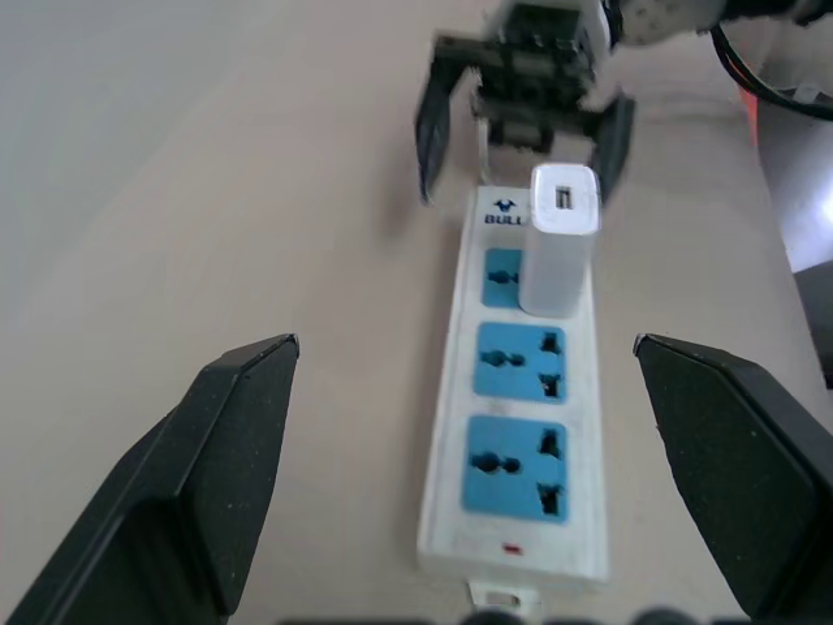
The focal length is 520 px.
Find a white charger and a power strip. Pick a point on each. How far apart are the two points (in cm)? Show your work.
White charger: pixel (561, 236), depth ≈ 17.6 cm
Power strip: pixel (522, 442), depth ≈ 17.7 cm
Gap across the image ≈ 7.2 cm
Depth gap = 17.7 - 17.6 = 0.1 cm
Straight-line distance = √(gap across the image² + depth gap²) = √(7.2² + 0.1²) = 7.2 cm
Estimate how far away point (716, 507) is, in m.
0.077
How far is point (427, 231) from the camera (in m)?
0.289
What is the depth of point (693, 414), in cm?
8.3
